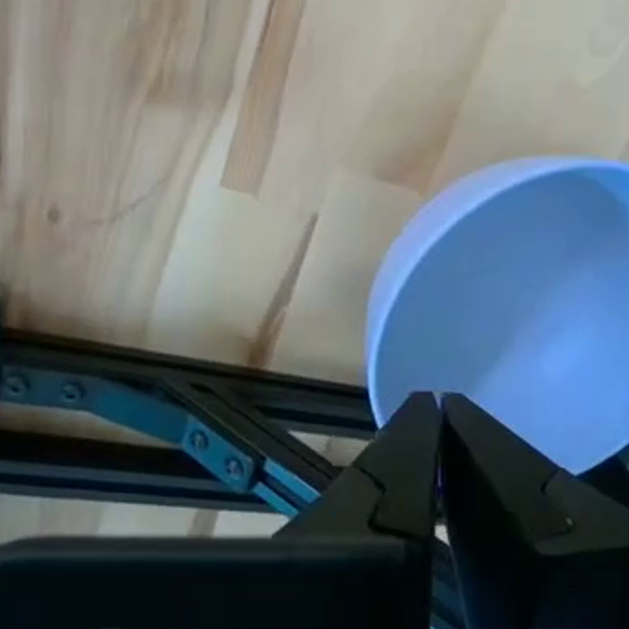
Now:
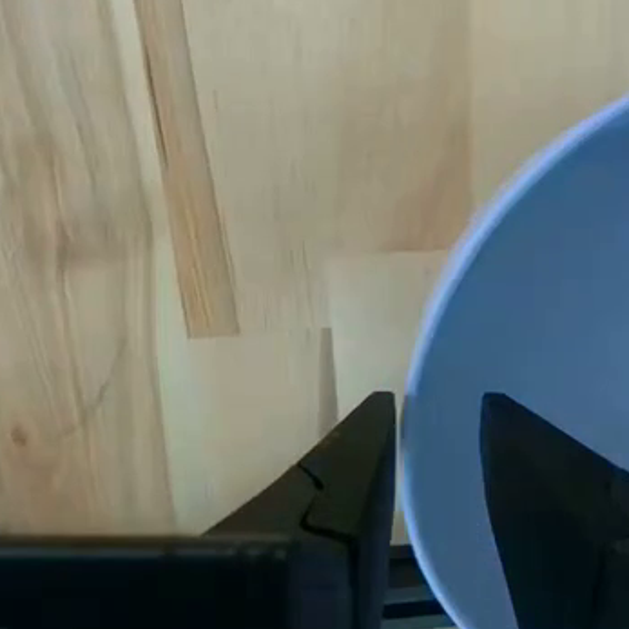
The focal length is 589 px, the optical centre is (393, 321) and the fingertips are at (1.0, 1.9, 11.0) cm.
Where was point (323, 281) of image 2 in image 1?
[327, 182]
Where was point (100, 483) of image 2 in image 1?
[104, 268]
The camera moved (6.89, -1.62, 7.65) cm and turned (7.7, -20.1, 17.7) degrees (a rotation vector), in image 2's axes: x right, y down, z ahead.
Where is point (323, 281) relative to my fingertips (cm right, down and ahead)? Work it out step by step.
In image 1: (327, 182)
Lens distortion: small
Without the rotation = (327, 182) rotated by (-7.7, 20.1, -17.7) degrees = (506, 256)
Disparity in x = 506 - 323 = 183 px
Pixels from centre = 506 - 393 = 113 px
Depth = (focal length * move right - pixels from centre * move ahead) / disparity = (589 * 6.89 - 113 * 7.65) / 183 = (4058.21 - 864.45) / 183 = 3193.76 / 183 = 17.5 cm
Right of the camera = (x - centre x) * depth / focal length = (323 - 393) * 17.5 / 589 = -2.1 cm
Down from the camera = (y - centre y) * depth / focal length = (281 - 321) * 17.5 / 589 = -1.2 cm
From the fingertips = (right, down, depth) - fingertips = (-2.1, -1.2, 17.5) - (1.0, 1.9, 11.0) = (-3.1, -3.1, 6.5) cm
Between the fingers? no
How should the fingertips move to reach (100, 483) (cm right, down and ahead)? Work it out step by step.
In image 1: (104, 268)
Lens distortion: small
Without the rotation = (104, 268) rotated by (-7.7, 20.1, -17.7) degrees = (337, 400)
Disparity in x = 337 - 100 = 237 px
Pixels from centre = 337 - 393 = -56 px
Depth = (focal length * move right - pixels from centre * move ahead) / disparity = (589 * 6.89 - (-56) * 7.65) / 237 = (4058.21 - (-428.4)) / 237 = 4486.61 / 237 = 18.9 cm
Right of the camera = (x - centre x) * depth / focal length = (100 - 393) * 18.9 / 589 = -9.4 cm
Down from the camera = (y - centre y) * depth / focal length = (483 - 321) * 18.9 / 589 = 5.2 cm
From the fingertips = (right, down, depth) - fingertips = (-9.4, 5.2, 18.9) - (1.0, 1.9, 11.0) = (-10.4, 3.3, 7.9) cm
Between the fingers? no
